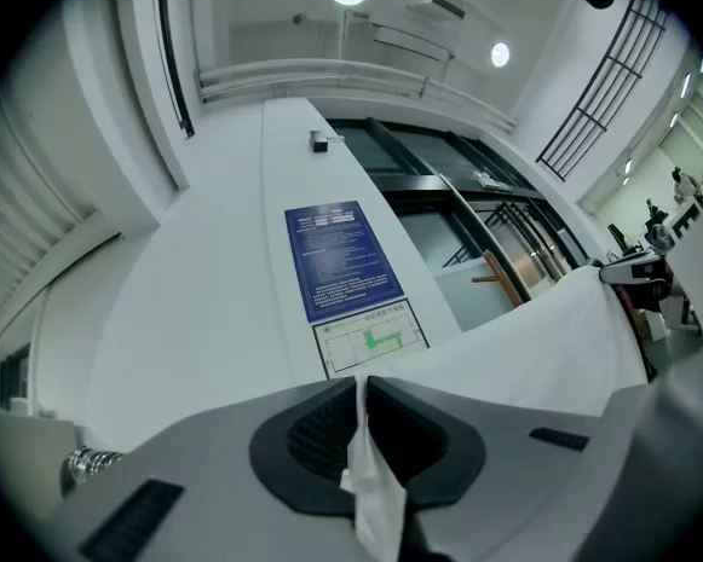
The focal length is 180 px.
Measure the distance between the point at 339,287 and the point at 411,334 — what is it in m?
0.256

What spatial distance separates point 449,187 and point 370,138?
5.640 ft

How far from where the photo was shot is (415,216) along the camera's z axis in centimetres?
143.9

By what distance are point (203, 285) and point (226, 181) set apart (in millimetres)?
601

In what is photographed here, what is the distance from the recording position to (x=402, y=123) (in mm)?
2583

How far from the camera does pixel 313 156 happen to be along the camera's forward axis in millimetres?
924

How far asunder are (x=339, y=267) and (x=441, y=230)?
3.985 feet

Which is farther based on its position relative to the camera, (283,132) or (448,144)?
(448,144)

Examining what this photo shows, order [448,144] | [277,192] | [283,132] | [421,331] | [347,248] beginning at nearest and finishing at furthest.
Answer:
[421,331]
[347,248]
[277,192]
[283,132]
[448,144]

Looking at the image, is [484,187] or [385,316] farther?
[484,187]

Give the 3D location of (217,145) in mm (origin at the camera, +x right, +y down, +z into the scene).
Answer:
(-983, -988, 1002)

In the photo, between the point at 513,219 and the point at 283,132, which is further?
the point at 513,219

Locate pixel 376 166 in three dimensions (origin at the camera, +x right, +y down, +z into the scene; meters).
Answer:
(0.287, -1.371, 1.971)

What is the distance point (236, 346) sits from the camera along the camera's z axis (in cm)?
44.2

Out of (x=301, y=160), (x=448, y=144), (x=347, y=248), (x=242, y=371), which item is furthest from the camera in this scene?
(x=448, y=144)

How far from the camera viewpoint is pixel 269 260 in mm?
575

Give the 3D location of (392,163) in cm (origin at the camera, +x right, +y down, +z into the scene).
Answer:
(50.0, -148.8, 206.1)

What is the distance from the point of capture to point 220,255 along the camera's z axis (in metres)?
0.572

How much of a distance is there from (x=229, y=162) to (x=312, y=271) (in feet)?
3.122

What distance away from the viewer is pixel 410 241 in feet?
2.224

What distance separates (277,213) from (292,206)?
0.218 feet

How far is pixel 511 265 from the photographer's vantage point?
1091 millimetres

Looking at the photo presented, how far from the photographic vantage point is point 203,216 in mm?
658
